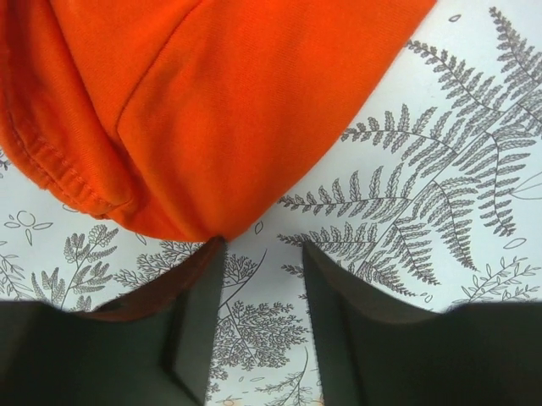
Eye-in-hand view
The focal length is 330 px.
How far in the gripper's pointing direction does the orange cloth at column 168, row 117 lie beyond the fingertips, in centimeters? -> 1.3
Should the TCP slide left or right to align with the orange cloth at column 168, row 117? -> left
